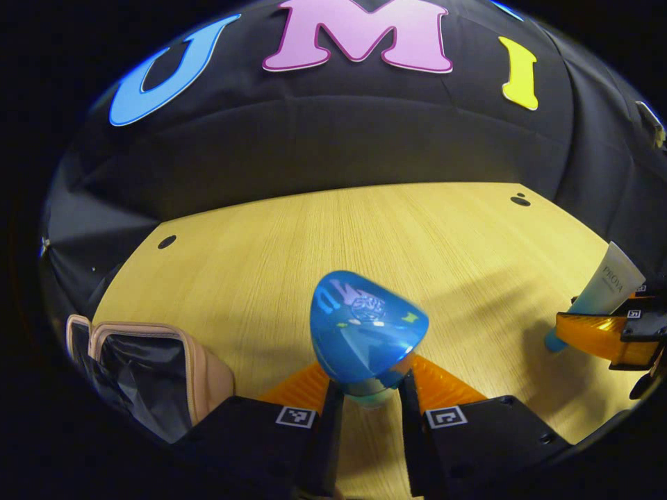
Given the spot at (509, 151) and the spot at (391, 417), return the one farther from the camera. the spot at (509, 151)
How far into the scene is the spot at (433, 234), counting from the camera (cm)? 31.9 centimetres
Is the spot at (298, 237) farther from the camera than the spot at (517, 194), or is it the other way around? the spot at (517, 194)
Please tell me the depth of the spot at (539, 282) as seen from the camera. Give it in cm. 19.8 centimetres
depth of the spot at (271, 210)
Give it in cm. 46.4 centimetres
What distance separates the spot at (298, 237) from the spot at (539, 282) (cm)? 36.7 centimetres
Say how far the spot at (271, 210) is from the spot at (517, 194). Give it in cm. 60.7 centimetres
